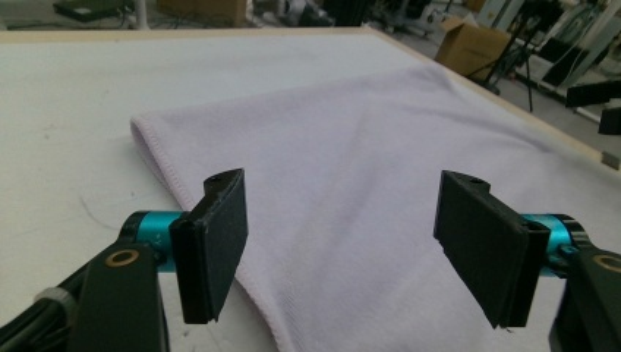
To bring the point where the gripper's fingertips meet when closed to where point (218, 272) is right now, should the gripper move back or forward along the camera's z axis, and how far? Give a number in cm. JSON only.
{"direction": "back", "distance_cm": 3.9}

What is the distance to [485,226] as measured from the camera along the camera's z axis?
7.9 centimetres

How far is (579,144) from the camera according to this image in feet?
1.465

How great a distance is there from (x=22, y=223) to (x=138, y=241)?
4.81 inches

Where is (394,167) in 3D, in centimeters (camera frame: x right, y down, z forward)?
(6.8, -0.7, 25.9)

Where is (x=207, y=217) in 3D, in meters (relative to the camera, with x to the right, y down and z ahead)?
(-0.023, 0.009, 0.071)

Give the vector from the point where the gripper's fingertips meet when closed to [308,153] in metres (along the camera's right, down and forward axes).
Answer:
(-0.011, -0.025, 0.131)

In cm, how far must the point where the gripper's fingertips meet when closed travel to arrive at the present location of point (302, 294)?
6.9

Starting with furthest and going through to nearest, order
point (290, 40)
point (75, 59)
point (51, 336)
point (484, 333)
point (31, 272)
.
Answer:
point (290, 40) → point (75, 59) → point (484, 333) → point (31, 272) → point (51, 336)

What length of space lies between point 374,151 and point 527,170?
16.8cm

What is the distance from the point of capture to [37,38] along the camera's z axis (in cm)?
28.1

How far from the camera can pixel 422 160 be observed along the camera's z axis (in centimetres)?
27.7

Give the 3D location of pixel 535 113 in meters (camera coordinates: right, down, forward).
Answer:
(1.669, -0.463, 2.345)

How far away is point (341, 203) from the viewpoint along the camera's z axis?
0.696 ft

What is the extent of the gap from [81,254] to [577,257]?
0.180m

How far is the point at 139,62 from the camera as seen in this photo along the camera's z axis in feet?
0.934

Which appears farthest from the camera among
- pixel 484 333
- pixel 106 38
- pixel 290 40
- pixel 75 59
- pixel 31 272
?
pixel 290 40

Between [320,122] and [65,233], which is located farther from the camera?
[320,122]

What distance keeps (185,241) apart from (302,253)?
11.4 cm

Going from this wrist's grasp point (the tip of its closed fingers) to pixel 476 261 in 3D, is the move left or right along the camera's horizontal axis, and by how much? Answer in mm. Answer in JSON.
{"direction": "right", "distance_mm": 33}

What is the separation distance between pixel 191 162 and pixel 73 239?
3.04 inches

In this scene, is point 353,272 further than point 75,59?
No

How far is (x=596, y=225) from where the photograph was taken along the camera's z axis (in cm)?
27.0

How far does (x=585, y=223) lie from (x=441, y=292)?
0.183m

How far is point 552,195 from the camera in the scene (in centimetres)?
28.9

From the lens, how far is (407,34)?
3.113 metres
